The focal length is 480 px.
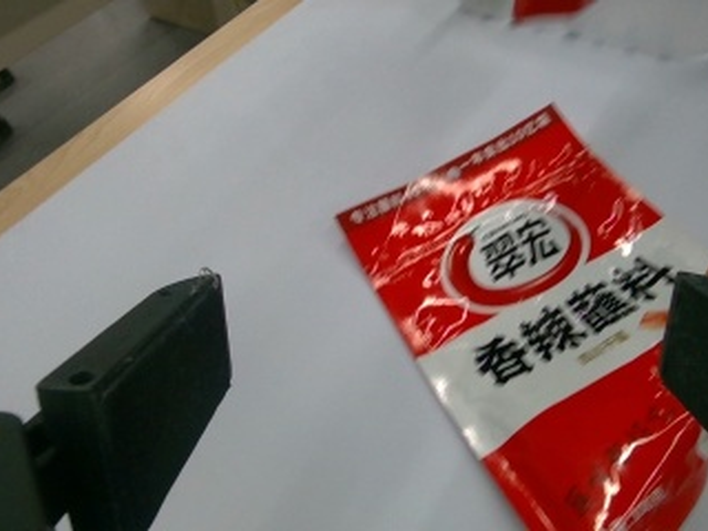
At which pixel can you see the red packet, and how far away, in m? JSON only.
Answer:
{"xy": [554, 321], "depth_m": 0.232}

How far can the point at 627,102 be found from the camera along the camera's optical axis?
1.029ft

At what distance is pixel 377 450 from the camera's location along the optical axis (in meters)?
0.222

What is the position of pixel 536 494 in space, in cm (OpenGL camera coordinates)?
(7.3, -9.2, -18.6)

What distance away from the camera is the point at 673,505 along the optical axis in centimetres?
17.1

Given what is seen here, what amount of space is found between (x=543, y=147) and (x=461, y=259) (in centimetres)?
9.3

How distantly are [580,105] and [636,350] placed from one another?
19.2 centimetres

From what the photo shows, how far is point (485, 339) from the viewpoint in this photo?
237 mm

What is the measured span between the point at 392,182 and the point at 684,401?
0.249 meters

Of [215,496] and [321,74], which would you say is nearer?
[215,496]

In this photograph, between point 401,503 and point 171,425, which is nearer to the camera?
point 171,425

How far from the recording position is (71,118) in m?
1.607

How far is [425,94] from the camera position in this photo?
36.3cm

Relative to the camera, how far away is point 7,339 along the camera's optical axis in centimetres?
31.2

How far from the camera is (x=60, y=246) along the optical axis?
1.153ft

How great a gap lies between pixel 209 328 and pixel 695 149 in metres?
0.315

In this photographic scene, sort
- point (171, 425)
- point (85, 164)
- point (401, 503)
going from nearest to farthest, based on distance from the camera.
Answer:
point (171, 425)
point (401, 503)
point (85, 164)

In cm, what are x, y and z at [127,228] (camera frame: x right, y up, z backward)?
(-15.7, 2.6, -34.7)
